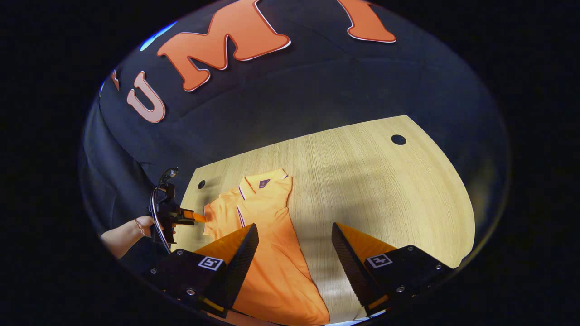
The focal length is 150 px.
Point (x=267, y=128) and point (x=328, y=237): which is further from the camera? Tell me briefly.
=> Point (x=267, y=128) is the farther one.
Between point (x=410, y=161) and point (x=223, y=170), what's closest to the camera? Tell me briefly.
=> Point (x=410, y=161), I think.
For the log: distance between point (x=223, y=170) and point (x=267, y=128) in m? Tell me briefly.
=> Roughly 0.30 meters in a straight line.
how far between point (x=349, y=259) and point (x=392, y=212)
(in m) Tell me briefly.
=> They're about 0.26 meters apart.
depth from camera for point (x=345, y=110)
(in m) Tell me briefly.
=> 0.44 meters from the camera.
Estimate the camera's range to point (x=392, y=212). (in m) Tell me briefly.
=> Approximately 0.26 meters.
